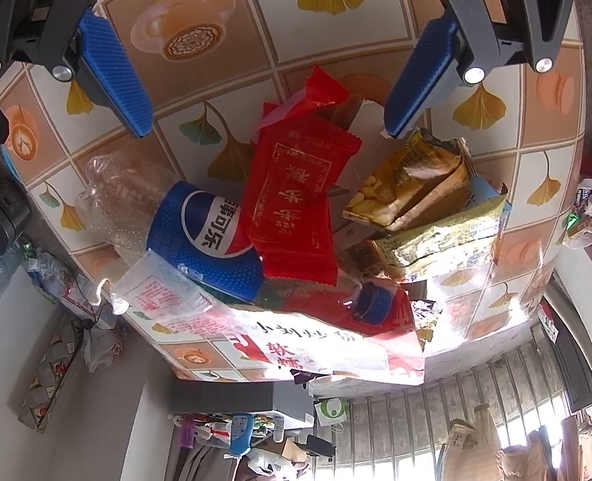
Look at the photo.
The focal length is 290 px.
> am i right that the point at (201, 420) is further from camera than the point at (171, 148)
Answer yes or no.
Yes.
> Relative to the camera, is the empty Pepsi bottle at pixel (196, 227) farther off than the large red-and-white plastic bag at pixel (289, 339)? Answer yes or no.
No.
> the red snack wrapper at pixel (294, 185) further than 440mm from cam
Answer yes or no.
No.
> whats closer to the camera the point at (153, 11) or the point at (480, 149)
point at (153, 11)
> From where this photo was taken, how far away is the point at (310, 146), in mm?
175
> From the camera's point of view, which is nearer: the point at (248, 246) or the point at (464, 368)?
point at (248, 246)
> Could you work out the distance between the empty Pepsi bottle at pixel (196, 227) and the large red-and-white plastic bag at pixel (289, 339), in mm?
112
